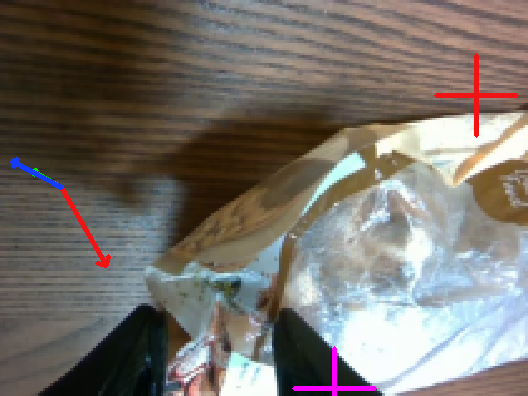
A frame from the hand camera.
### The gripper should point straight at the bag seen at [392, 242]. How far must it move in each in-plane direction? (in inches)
Right 2.2 in, then up 0.5 in.

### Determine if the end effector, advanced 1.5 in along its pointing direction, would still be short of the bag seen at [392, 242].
No.

